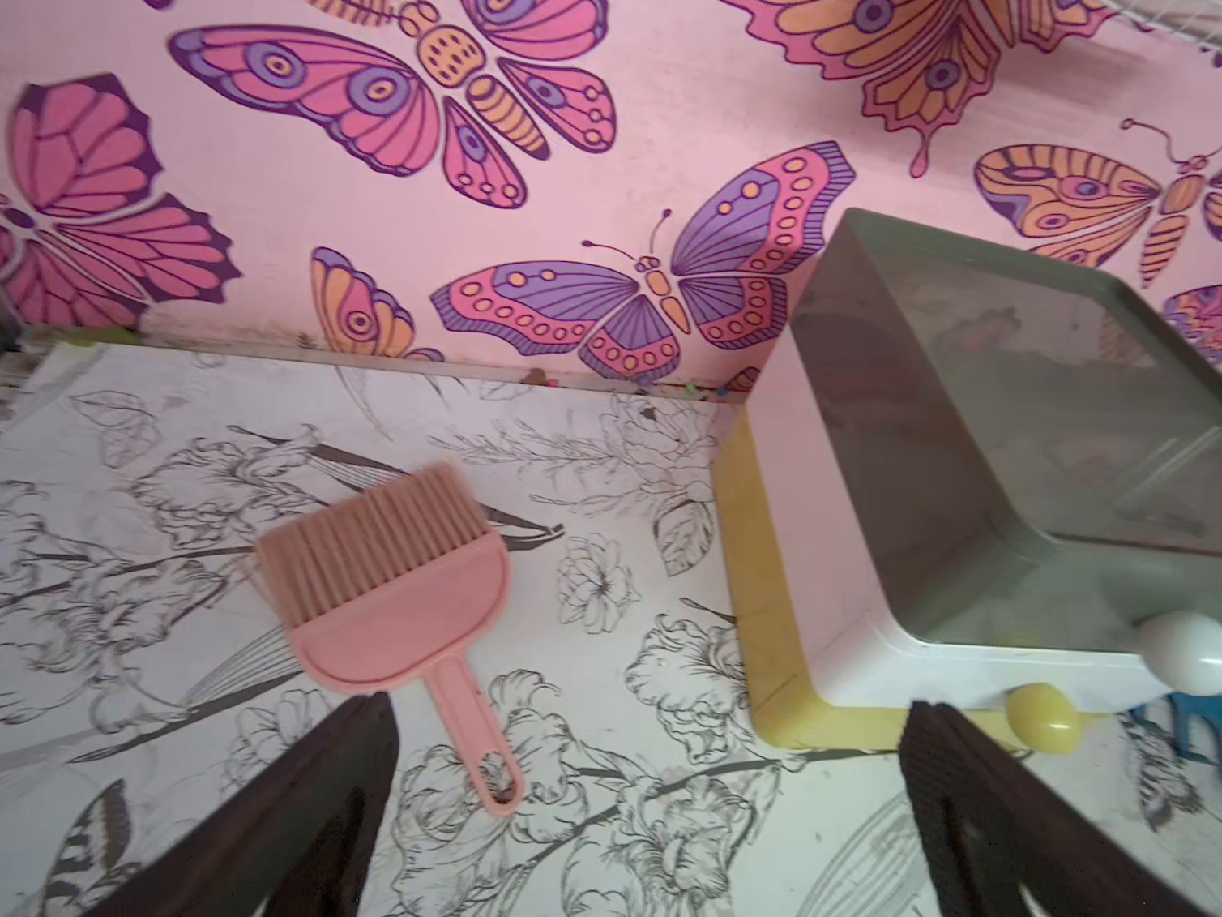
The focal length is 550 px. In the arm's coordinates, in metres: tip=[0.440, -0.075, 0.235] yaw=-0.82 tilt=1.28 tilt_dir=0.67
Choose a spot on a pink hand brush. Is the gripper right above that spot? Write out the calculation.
Pink hand brush: pixel (388, 574)
Spot straight below the gripper: (530, 912)
Gap right in the image: about -0.105 m
Gap up in the image: about 0.138 m
Image right, in the arm's axes = (cos(yaw), sin(yaw)) = (cos(-0.82), sin(-0.82)) = (0.682, -0.731)
Image up, in the arm's axes = (-sin(yaw), cos(yaw)) = (0.731, 0.682)
Move = gap right * image right + gap up * image up = -0.105 * (0.682, -0.731) + 0.138 * (0.731, 0.682) = (0.029, 0.171) m
New position = tip + move = (0.440, -0.075) + (0.029, 0.171) = (0.469, 0.096) m
Length of the move = sqrt(0.029^2 + 0.171^2) = 0.173 m
Lined up (within 0.02 m)? 0.173 >= 0.02, so no
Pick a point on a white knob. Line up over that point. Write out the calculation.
White knob: pixel (1193, 655)
Spot straight below the gripper: (530, 912)
Gap right in the image: about 0.217 m
Gap up in the image: about 0.054 m
Image right, in the arm's axes = (cos(yaw), sin(yaw)) = (cos(-0.82), sin(-0.82)) = (0.682, -0.731)
Image up, in the arm's axes = (-sin(yaw), cos(yaw)) = (0.731, 0.682)
Move = gap right * image right + gap up * image up = 0.217 * (0.682, -0.731) + 0.054 * (0.731, 0.682) = (0.187, -0.122) m
New position = tip + move = (0.440, -0.075) + (0.187, -0.122) = (0.627, -0.197) m
Length of the move = sqrt(0.187^2 + (-0.122)^2) = 0.223 m
Lined up before moving (within 0.02 m)? 0.223 >= 0.02, so no
